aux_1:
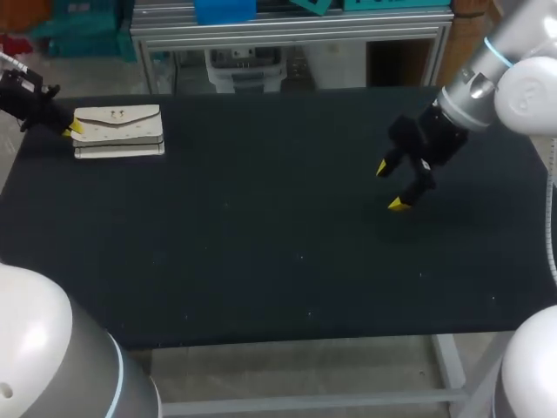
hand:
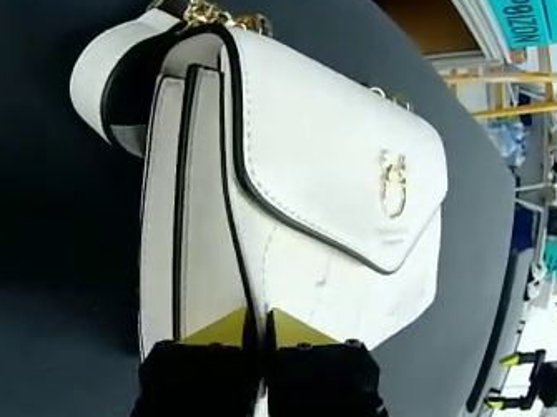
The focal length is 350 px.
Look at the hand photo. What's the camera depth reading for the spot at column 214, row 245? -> 103 millimeters
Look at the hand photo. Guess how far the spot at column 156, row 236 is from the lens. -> 110 millimeters
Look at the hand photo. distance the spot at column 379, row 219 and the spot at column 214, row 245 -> 74 millimeters
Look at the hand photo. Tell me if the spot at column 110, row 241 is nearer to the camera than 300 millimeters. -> yes
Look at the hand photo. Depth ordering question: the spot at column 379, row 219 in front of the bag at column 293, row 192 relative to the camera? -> no
